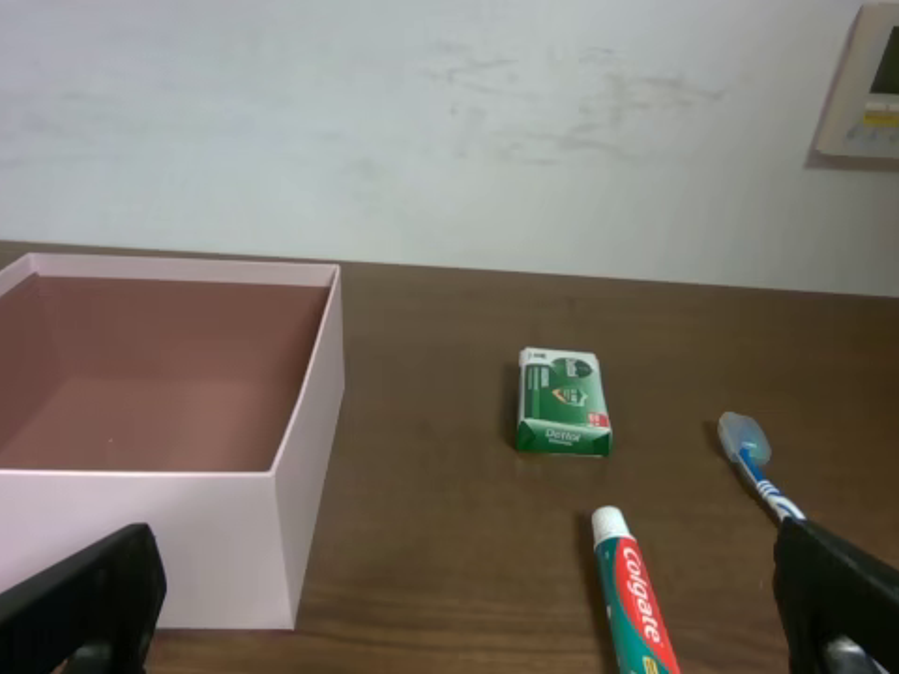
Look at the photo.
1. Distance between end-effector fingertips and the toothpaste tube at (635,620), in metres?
0.200
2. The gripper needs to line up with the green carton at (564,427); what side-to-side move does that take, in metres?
0.065 right
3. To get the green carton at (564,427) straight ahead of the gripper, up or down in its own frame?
down
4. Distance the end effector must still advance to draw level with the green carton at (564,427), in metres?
0.238
